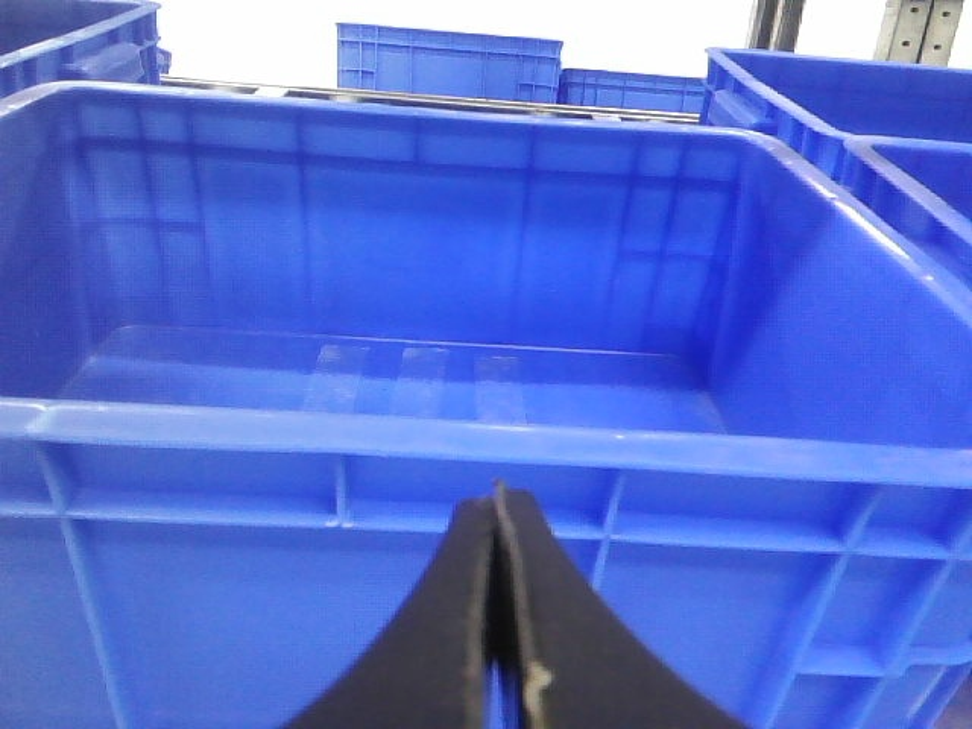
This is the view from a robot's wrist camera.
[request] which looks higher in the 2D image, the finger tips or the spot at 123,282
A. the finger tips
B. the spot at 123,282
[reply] B
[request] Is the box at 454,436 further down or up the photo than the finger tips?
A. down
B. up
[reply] B
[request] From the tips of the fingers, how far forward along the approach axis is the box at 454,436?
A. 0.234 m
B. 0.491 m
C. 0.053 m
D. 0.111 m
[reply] C
